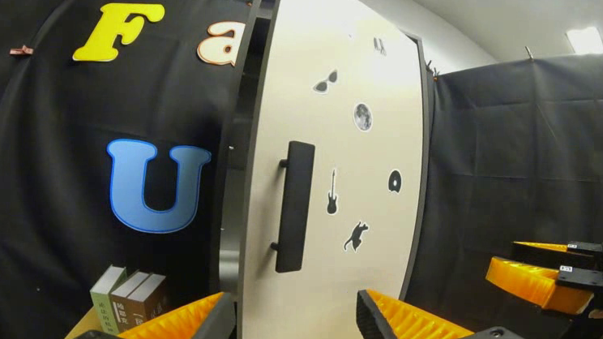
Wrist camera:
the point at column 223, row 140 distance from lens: 38.2 cm.
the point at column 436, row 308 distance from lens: 105.4 cm.
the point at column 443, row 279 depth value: 108.3 cm.
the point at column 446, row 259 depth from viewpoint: 110.4 cm.
